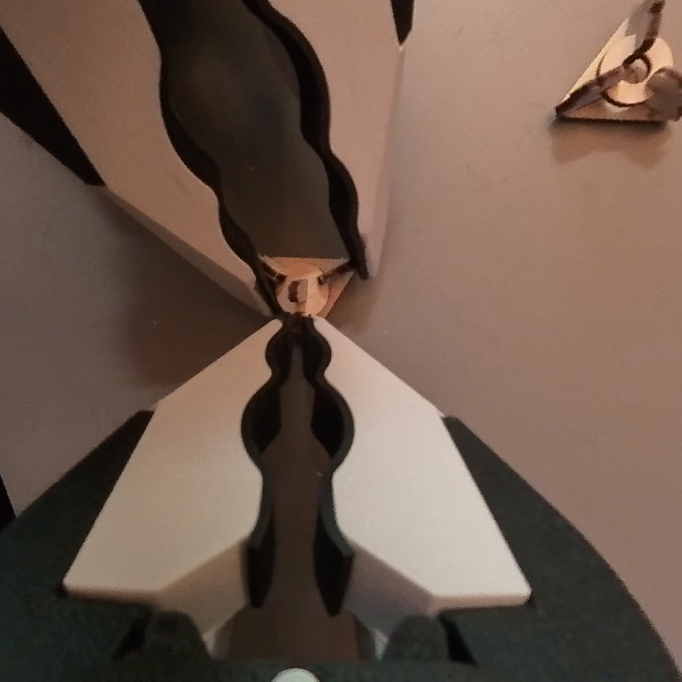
| range to point <627, 34> | 14.7 cm. |
| spatial distance point <594, 8> to point <517, 398> | 11.5 cm. |
| measured depth of point <594, 8> | 15.2 cm. |
| point <633, 298> range from camera | 15.9 cm. |
| point <339, 122> z distance from camera | 11.6 cm. |
| point <116, 115> range from camera | 10.0 cm. |
| straight-line distance point <339, 122> to point <490, 559> | 9.6 cm. |
